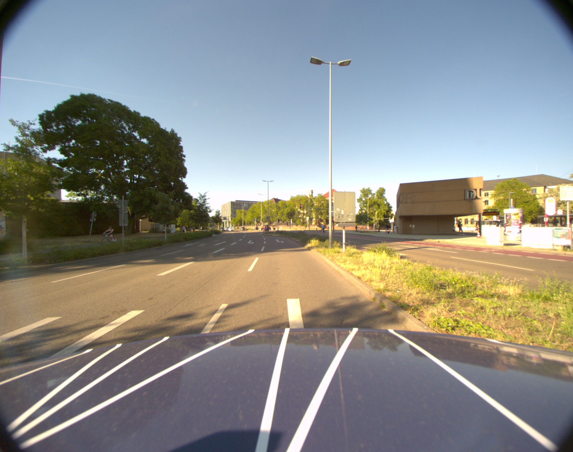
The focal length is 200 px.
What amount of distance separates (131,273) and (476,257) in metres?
15.8

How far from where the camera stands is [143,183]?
26.9 metres

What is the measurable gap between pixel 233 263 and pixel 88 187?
36.9m

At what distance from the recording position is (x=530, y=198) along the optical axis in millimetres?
74504

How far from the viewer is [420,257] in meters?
10.5

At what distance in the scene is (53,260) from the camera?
9.55 m

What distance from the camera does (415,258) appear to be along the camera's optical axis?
1033cm

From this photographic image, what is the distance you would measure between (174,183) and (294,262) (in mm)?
26583

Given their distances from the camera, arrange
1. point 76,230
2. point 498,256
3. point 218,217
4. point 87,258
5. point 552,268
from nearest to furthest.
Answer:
point 552,268, point 498,256, point 87,258, point 76,230, point 218,217

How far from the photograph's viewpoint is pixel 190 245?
20.0 metres

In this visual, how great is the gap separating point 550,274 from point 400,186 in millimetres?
26640

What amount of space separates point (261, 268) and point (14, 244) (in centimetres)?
1658

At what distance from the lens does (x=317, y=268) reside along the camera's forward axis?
7.95 meters

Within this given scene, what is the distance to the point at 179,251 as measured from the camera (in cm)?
1501

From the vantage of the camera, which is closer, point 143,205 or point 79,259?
point 79,259

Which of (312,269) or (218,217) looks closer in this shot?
(312,269)

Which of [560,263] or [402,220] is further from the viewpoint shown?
[402,220]

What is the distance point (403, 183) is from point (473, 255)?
20928 mm

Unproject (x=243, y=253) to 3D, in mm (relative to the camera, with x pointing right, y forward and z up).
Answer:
(-2826, 13003, -1615)

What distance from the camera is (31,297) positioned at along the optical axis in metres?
5.29

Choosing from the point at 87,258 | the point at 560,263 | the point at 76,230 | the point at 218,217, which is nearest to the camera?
the point at 560,263

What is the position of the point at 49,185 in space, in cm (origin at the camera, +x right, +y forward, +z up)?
(-1073, 905, 192)

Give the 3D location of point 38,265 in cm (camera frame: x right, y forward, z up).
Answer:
(-1151, 930, -171)
